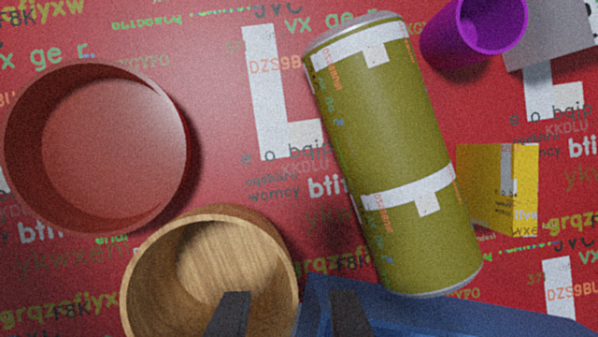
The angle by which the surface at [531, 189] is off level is 0 degrees.
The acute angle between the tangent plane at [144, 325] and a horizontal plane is 89 degrees.
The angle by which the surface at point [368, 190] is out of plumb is 39 degrees.
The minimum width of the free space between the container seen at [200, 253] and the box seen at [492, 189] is 10.1 cm.
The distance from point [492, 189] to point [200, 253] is 15.8 cm.
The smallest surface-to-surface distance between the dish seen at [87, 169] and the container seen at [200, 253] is 0.8 cm.
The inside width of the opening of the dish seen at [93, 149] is 8.1 cm.
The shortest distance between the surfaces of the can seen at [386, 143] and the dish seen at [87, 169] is 6.6 cm.
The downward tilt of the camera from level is 84 degrees.
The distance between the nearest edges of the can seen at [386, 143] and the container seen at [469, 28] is 1.7 cm.
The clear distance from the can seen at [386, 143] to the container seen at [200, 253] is 4.0 cm.
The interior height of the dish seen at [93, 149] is 2.6 cm.
